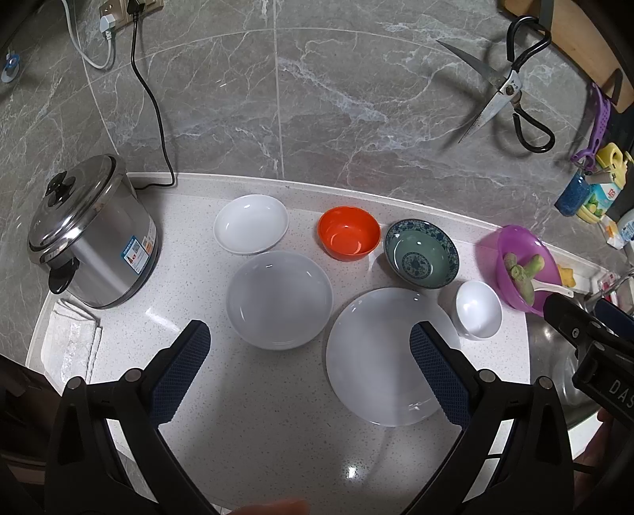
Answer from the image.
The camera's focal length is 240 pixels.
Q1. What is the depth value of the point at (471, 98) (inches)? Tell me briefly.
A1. The estimated depth of the point at (471, 98) from the camera is 9.8 in.

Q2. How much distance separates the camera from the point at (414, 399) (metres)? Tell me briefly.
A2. The point at (414, 399) appears at a camera distance of 0.306 m.

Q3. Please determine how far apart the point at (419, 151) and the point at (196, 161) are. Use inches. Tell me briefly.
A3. The point at (419, 151) and the point at (196, 161) are 17.9 in apart.

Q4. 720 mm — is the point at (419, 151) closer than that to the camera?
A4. Yes.

